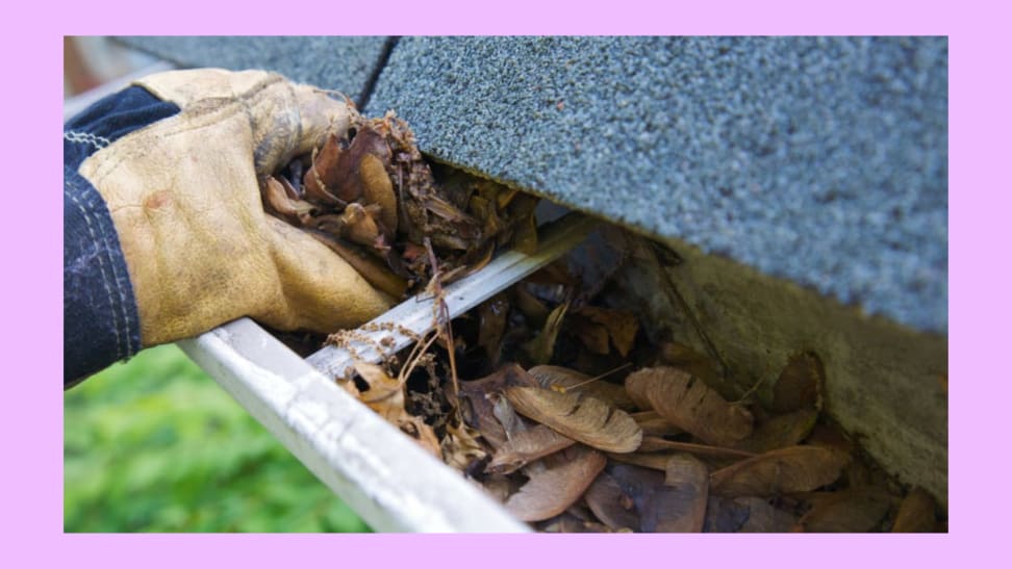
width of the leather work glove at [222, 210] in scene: 11.0 centimetres.
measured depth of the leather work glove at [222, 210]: 41.0 centimetres.
